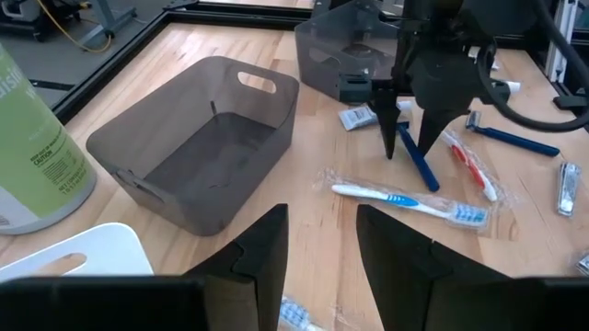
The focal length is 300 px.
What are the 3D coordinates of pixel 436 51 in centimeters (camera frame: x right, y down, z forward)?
(13.0, -10.9, 27.5)

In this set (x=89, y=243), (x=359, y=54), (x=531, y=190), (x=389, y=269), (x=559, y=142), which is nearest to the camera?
(x=389, y=269)

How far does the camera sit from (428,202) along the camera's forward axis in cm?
32.7

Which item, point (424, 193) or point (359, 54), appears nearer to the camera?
point (424, 193)

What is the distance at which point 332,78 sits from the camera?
1.412 ft

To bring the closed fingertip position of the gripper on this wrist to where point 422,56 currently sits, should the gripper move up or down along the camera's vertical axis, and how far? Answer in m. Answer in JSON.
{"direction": "up", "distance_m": 0.122}

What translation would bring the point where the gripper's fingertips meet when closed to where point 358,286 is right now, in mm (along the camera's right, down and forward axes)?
(45, 88, 158)

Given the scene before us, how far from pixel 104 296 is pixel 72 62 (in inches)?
110.19

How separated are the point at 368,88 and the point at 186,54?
0.381 m

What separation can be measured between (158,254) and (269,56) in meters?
0.390

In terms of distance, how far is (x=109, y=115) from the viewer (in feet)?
1.387

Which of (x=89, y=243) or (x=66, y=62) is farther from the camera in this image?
(x=66, y=62)

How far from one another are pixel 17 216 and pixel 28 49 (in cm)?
286.1

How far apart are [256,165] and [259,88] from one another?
138mm

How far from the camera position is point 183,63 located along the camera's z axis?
20.49 inches

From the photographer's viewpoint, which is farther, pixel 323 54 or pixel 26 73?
pixel 26 73

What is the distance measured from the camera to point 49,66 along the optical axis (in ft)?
6.971

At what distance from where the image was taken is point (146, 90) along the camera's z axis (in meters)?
0.466

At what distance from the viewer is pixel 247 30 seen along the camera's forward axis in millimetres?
609

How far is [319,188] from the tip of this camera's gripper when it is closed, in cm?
23.1

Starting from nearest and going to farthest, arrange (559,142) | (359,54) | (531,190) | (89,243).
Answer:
(89,243) → (531,190) → (559,142) → (359,54)

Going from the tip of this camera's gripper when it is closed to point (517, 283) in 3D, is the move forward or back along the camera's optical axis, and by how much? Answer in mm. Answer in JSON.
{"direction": "back", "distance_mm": 72}

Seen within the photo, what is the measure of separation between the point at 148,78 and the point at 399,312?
52.8cm

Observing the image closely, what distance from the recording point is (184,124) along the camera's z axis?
0.376m

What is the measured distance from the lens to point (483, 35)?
9.38 inches

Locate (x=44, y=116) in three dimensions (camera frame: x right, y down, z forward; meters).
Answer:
(-0.229, -0.047, 0.267)

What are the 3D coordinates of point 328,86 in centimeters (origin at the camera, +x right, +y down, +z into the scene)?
(4.7, -12.2, 44.6)
